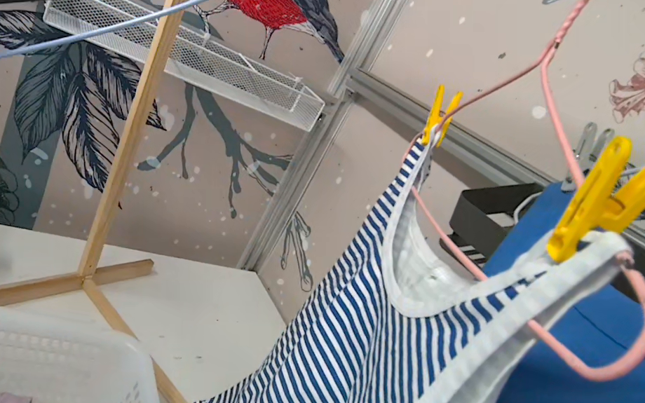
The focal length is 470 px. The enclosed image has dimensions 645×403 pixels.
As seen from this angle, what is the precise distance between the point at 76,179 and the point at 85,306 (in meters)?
0.239

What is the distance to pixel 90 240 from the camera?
610 millimetres

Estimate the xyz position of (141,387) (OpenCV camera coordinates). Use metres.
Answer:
(-0.179, 0.173, 0.438)

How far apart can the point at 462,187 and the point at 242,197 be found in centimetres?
40.8

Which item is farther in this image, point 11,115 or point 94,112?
point 94,112

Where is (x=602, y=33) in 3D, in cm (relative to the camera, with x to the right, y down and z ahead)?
(32.1, -18.8, 66.9)

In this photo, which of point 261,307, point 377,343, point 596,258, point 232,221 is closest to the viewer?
point 596,258

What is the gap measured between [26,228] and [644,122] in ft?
2.870

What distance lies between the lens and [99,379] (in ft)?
1.503

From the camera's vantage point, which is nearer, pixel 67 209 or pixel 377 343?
pixel 377 343

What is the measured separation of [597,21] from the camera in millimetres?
674

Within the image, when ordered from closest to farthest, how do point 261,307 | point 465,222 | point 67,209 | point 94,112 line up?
point 465,222
point 94,112
point 67,209
point 261,307

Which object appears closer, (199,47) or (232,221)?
(199,47)

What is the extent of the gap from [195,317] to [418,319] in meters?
0.501

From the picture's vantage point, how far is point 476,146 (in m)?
0.681

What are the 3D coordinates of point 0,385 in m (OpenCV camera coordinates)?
(-0.315, 0.171, 0.404)

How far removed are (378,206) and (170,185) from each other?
48.2 centimetres

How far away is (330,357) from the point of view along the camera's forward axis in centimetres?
43.1

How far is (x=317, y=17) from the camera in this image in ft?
2.777

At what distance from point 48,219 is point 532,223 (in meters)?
0.714

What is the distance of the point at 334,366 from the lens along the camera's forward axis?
1.401 feet

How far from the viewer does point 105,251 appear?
2.430ft

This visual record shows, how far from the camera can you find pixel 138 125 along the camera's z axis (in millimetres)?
572
